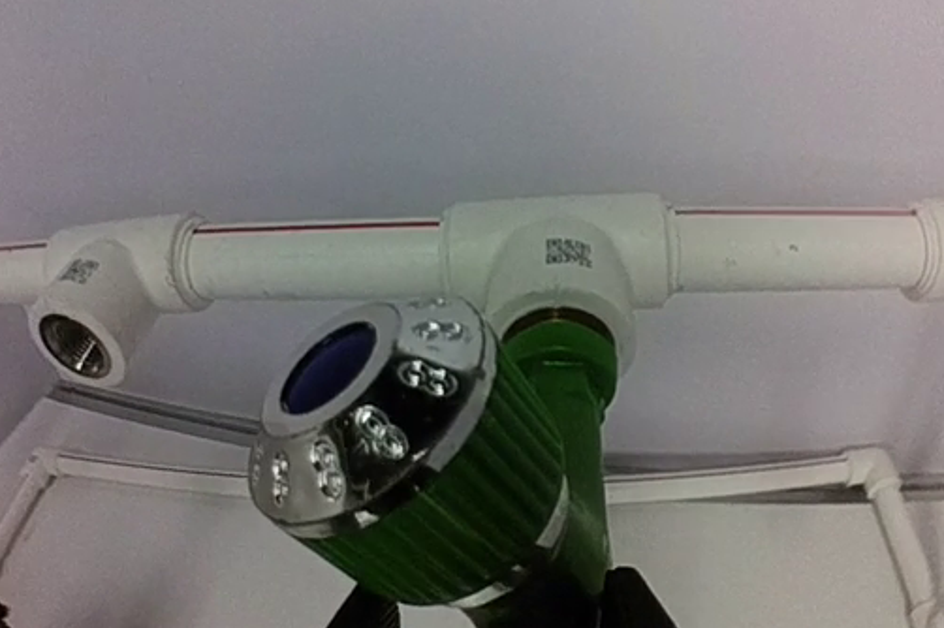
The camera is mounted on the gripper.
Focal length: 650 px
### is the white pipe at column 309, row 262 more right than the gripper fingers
no

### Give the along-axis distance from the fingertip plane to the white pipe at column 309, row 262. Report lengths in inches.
about 4.2 in

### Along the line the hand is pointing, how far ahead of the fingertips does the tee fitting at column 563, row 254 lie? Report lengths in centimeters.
about 8.2 cm

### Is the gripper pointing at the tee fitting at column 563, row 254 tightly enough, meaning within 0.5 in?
no

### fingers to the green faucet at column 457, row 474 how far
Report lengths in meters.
about 0.036 m

